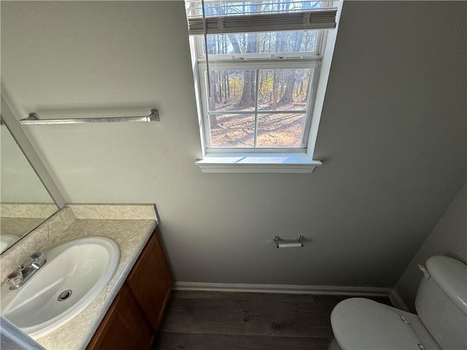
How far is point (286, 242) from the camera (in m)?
1.311
